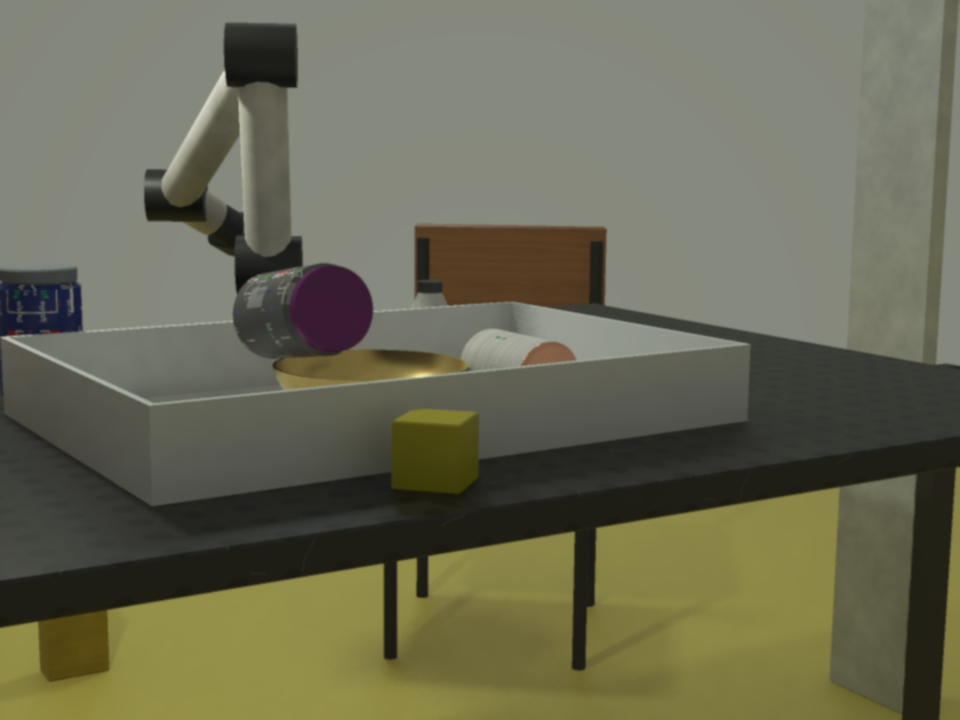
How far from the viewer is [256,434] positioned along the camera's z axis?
1046 millimetres

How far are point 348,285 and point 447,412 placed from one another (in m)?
0.221

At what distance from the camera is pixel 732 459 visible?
1.173 m

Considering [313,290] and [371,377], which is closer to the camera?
[313,290]

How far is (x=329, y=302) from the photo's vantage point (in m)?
1.242

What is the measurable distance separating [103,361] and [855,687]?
1763 millimetres

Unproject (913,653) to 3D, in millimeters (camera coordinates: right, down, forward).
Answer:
(754, 511, 2394)

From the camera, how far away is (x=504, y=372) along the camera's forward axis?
1167 millimetres

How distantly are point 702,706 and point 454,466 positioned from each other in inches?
65.68

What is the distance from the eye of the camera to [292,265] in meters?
1.695

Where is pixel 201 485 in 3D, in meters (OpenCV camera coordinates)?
(-0.208, 0.094, 1.027)

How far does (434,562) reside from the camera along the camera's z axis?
11.169ft

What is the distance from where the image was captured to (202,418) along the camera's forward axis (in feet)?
3.346

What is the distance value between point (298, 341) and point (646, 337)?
39.2cm

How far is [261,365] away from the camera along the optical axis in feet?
4.838

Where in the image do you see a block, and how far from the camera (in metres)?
[435,451], 1.045 metres

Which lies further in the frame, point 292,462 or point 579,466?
point 579,466

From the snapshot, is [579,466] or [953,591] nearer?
[579,466]
